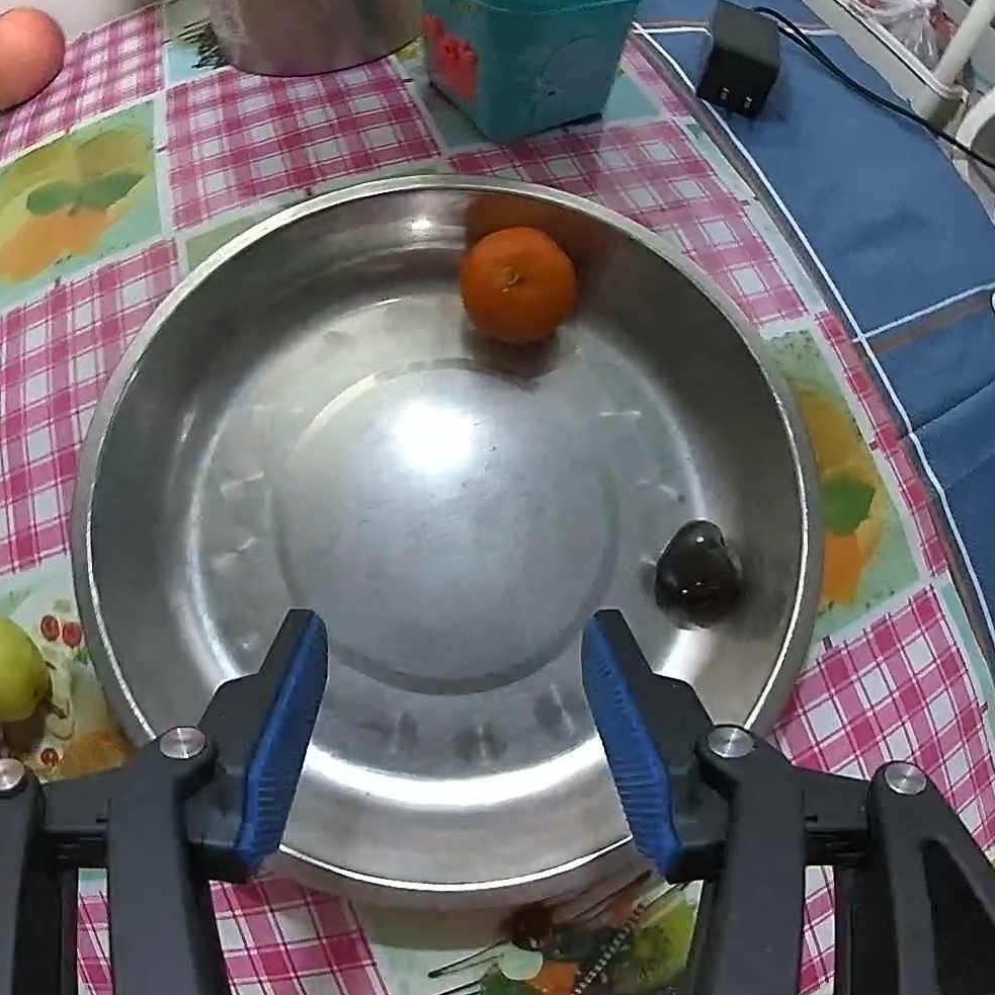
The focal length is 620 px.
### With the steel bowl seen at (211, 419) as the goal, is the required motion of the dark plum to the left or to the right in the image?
left

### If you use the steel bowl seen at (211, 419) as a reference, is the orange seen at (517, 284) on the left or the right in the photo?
right

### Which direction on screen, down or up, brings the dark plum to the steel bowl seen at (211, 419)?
up

